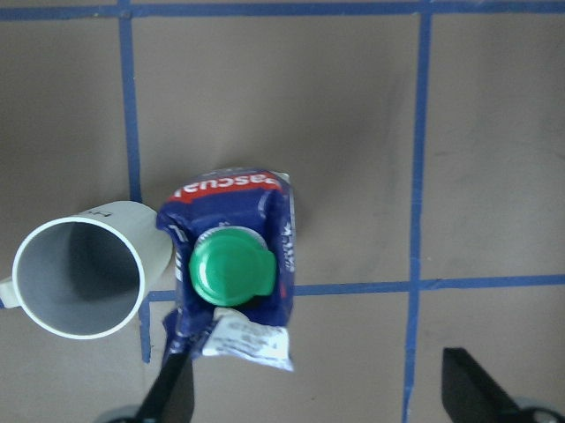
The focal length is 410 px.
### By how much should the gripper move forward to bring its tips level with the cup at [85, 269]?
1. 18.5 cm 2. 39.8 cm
1.

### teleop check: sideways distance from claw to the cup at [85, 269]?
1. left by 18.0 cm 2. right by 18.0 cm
1.

